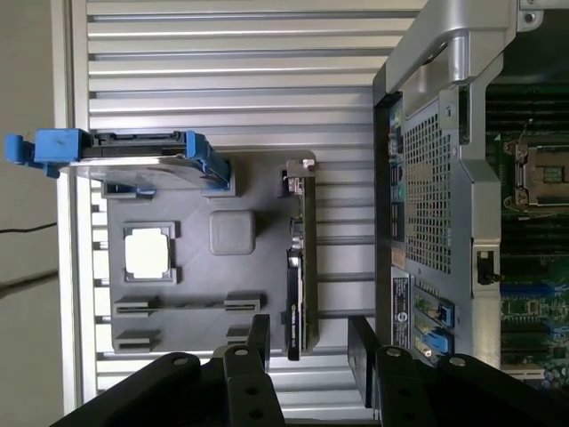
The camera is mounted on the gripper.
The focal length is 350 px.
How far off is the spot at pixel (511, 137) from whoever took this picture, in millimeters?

That's 347 mm.

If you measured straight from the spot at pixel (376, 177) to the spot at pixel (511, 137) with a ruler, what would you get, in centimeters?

Roughly 14.1 cm in a straight line.

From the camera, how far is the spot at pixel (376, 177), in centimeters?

34.9 cm, roughly.

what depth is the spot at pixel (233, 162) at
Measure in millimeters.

Estimated at 324 mm.

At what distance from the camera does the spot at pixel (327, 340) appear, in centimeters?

Roughly 37.4 cm.

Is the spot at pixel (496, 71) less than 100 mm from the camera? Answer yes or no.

No.

